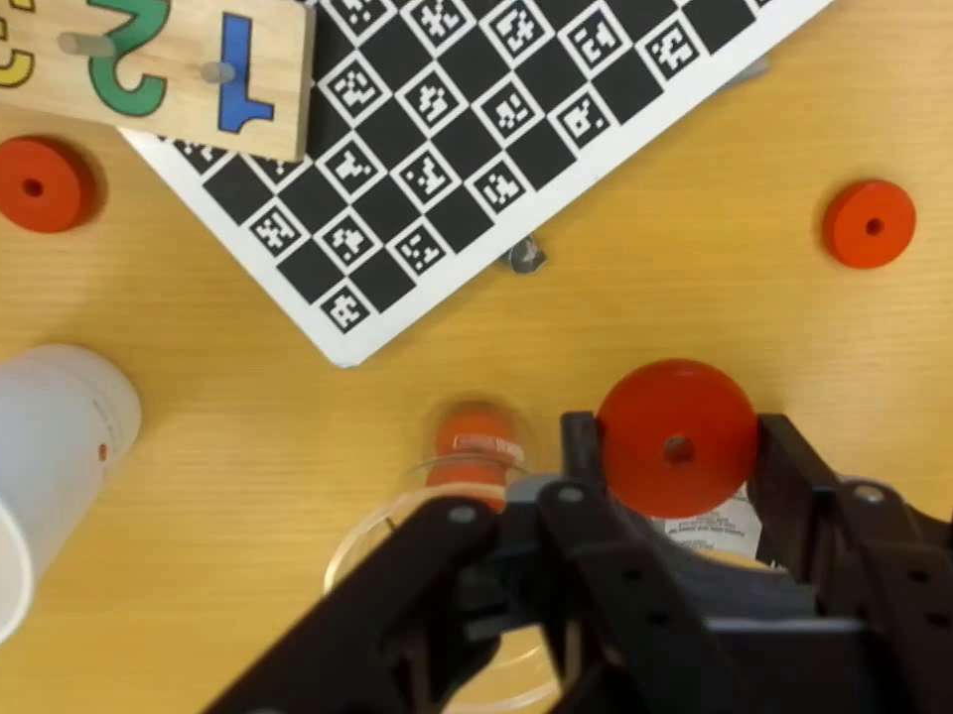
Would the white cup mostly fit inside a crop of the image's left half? Yes.
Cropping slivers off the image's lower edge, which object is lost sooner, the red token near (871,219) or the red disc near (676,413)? The red disc.
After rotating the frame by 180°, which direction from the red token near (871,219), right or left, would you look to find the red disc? Right.
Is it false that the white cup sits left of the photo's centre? No.
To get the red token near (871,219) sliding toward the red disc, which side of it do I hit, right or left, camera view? Right.
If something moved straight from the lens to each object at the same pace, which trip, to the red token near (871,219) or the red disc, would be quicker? The red disc.
